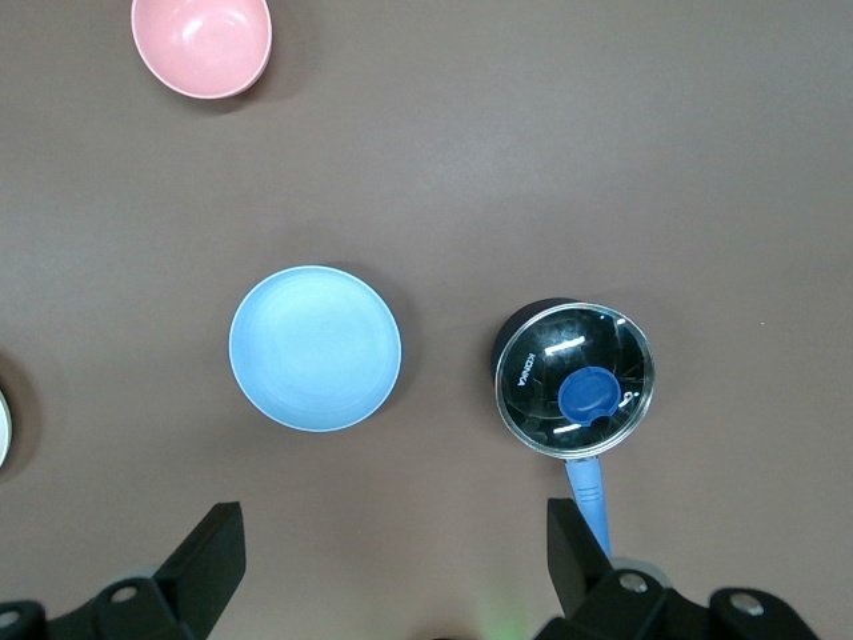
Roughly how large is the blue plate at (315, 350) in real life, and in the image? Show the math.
Actual size ~ 19.8 cm
Edge pixels: (229, 348), (400, 348)
Apparent size = 400 - 229 = 171 px
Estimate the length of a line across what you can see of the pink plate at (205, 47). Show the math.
Actual size ~ 13.1 cm
Edge pixels: (137, 49), (269, 49)
Apparent size = 269 - 137 = 132 px
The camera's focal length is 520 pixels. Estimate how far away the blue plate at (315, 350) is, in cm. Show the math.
Distance from the camera = focal length * actual size / apparent size = 520 * 19.8 / 171 = 60.2 cm
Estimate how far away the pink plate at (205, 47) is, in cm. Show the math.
Distance from the camera = focal length * actual size / apparent size = 520 * 13.1 / 132 = 51.6 cm
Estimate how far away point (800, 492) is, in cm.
66.5
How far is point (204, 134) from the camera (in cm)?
57.4
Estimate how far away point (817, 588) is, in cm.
69.0
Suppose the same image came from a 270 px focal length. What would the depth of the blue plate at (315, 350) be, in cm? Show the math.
Distance from the camera = focal length * actual size / apparent size = 270 * 19.8 / 171 = 31.3 cm
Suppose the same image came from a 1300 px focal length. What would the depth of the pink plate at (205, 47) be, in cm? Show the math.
Distance from the camera = focal length * actual size / apparent size = 1300 * 13.1 / 132 = 129.0 cm
